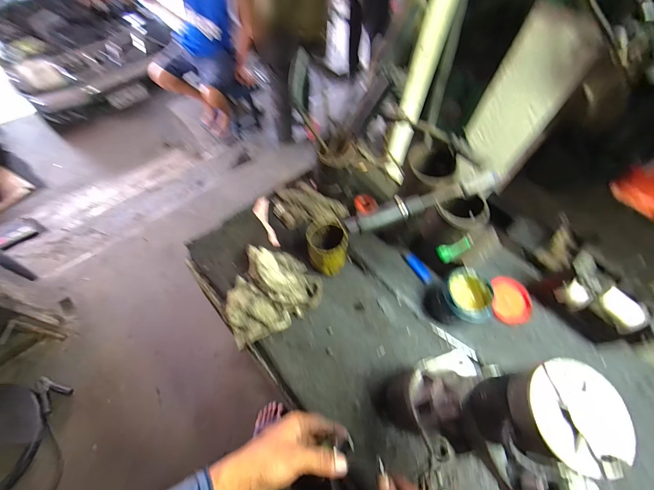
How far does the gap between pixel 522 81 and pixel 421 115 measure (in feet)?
0.675

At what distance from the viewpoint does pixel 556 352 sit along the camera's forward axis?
0.608 meters

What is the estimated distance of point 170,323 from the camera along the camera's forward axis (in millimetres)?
1370

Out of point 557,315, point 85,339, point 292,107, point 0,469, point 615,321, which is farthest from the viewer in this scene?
point 292,107

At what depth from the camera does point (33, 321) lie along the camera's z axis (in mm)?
1171

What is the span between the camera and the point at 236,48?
6.938 ft

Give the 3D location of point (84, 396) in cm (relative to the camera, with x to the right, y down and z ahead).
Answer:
(-101.9, 63.9, 123.5)

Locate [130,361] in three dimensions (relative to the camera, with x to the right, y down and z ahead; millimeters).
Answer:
(-873, 516, 1305)

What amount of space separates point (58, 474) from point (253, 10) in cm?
216.2

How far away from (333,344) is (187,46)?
2357 millimetres

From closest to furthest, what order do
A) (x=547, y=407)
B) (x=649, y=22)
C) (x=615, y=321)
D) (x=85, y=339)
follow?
(x=547, y=407) < (x=649, y=22) < (x=615, y=321) < (x=85, y=339)

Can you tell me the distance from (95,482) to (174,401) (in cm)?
35.2

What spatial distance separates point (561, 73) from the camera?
21.70 inches

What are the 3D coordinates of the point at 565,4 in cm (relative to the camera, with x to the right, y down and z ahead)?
(39.7, -40.0, 48.8)

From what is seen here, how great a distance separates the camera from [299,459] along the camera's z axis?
35.4cm

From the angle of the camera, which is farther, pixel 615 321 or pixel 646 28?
pixel 615 321

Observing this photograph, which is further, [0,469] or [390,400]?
[0,469]

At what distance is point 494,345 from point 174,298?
134.0 cm

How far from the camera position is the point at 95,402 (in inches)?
48.66

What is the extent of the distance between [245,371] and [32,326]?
859mm

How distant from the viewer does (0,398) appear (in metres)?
1.248

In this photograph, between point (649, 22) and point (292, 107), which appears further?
point (292, 107)

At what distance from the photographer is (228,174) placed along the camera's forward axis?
2085 millimetres
